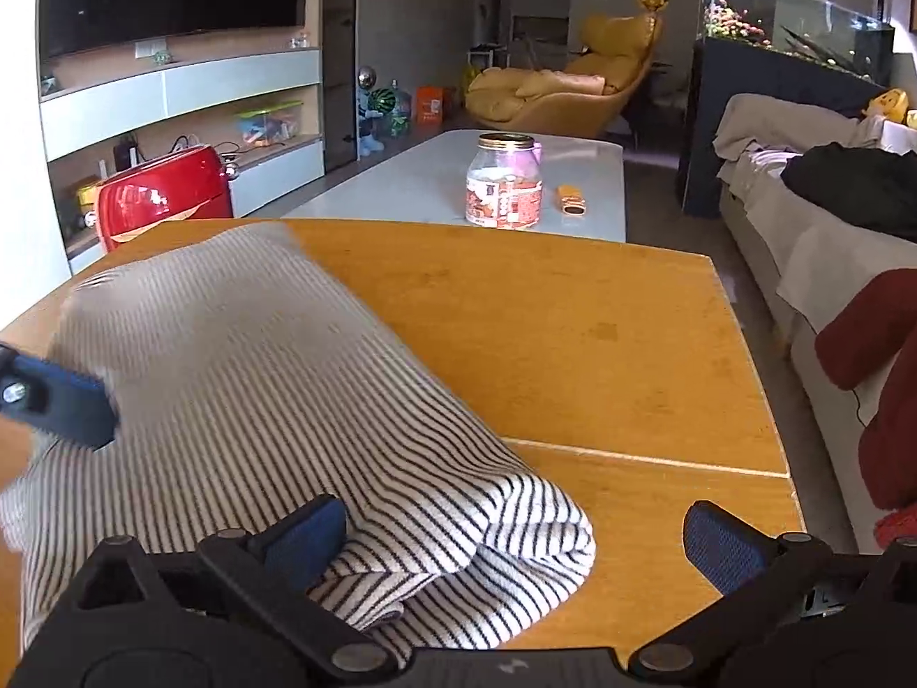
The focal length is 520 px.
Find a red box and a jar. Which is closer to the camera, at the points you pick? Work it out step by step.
Red box: pixel (165, 195), depth ≈ 65.2 cm
Jar: pixel (504, 181), depth ≈ 74.1 cm
Depths: 65.2 < 74.1
Closer: red box
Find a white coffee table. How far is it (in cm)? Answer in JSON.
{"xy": [437, 181], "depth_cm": 103.0}
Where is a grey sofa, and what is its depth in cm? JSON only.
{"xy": [821, 244], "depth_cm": 98.1}
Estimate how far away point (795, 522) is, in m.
0.192
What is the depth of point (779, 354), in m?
1.281
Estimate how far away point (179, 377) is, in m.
0.171
